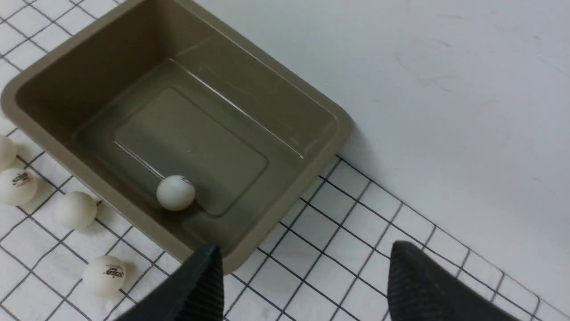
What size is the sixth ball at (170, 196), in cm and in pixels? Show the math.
Real size ~ 4.1 cm
Opposite edges: (161, 206), (188, 179)
Size in pixels = sqrt((188 - 161)**2 + (206 - 179)**2) = 38 px
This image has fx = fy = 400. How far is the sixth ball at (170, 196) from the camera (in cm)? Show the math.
Distance = focal length * real size / size in pixels = 400 * 4.1 / 38 = 43.2 cm
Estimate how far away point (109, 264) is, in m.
0.407
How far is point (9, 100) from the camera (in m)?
0.393
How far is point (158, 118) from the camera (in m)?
0.513
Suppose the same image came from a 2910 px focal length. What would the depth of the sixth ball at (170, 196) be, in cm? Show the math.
Distance = focal length * real size / size in pixels = 2910 * 4.1 / 38 = 314.0 cm
